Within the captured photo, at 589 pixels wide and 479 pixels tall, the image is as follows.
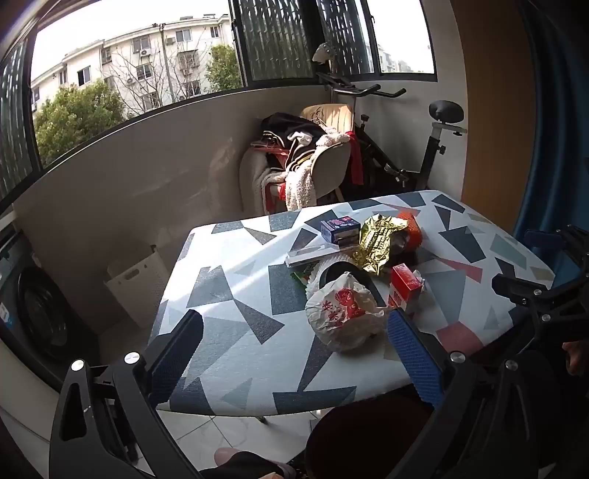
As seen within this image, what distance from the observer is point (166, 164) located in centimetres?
102.3

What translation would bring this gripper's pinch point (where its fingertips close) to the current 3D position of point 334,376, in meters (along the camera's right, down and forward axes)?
(0.062, 0.159, 0.160)

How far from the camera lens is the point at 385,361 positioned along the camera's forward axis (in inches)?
11.49

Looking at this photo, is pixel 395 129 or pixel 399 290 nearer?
pixel 399 290

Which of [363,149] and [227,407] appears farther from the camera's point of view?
[363,149]

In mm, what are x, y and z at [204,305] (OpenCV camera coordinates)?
(-188, 129, 447)

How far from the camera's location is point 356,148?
1125 millimetres

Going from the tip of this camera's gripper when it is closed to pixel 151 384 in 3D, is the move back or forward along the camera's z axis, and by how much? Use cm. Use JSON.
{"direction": "back", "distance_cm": 7.2}

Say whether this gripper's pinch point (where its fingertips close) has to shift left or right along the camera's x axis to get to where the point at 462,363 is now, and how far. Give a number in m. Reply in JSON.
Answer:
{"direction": "right", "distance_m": 0.064}

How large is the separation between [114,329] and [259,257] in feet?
4.21

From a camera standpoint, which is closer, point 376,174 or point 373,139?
point 376,174

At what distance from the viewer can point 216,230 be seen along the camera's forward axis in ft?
2.33

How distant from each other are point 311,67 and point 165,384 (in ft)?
7.12

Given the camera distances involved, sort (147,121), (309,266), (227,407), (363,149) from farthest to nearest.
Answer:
(363,149) → (147,121) → (309,266) → (227,407)

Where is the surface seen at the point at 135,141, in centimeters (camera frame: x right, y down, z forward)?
(-79.8, -52.4, 85.2)

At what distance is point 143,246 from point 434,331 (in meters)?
1.33

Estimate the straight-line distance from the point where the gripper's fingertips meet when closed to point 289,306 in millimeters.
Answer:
299

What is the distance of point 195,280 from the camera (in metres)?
0.52

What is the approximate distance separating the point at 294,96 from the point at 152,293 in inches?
60.94

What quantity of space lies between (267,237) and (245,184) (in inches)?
30.37

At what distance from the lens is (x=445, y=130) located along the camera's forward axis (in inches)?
40.17

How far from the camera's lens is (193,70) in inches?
40.34

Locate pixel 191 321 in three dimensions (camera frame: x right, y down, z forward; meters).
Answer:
(-0.049, 0.037, 0.097)

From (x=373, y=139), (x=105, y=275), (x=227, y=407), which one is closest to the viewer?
(x=227, y=407)

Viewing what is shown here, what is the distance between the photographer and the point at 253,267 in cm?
53.2

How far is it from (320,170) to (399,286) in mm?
801

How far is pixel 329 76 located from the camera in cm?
117.0
